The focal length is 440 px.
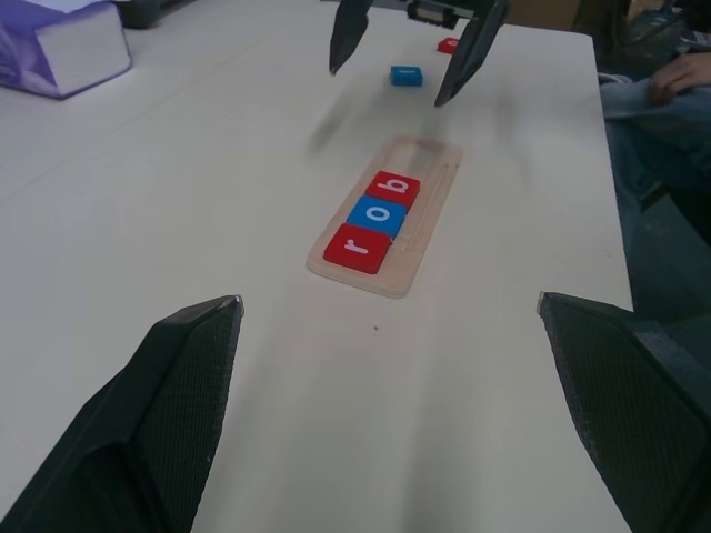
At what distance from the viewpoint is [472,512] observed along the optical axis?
0.166 m

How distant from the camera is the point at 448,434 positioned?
0.618 feet

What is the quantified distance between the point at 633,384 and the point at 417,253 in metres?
0.195

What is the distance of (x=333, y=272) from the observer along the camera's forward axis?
0.249m

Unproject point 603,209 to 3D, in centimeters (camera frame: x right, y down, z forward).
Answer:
(18.1, -4.2, 31.4)

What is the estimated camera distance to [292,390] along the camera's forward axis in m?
0.198

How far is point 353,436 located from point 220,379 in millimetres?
111

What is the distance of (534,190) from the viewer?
325 mm

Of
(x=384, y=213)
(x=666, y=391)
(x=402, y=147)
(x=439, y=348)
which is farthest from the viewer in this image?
(x=402, y=147)

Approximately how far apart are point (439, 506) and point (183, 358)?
5.40 inches

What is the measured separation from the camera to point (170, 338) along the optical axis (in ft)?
0.242

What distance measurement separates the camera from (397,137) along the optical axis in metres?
0.368

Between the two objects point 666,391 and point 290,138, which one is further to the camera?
point 290,138

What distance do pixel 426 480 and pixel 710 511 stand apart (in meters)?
0.130

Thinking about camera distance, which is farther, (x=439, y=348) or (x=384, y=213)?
(x=384, y=213)

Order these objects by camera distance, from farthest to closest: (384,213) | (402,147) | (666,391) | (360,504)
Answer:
1. (402,147)
2. (384,213)
3. (360,504)
4. (666,391)

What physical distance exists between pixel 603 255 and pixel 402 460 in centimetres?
19.3

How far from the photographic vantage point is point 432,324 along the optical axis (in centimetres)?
22.9

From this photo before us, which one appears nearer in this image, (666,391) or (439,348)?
(666,391)

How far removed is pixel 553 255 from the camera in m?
0.275

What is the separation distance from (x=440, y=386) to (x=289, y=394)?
7.0 centimetres

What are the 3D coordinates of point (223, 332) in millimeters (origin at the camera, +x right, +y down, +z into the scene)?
(-27, 14, 92)

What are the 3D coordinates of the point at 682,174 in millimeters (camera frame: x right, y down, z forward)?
(668, -189, 879)
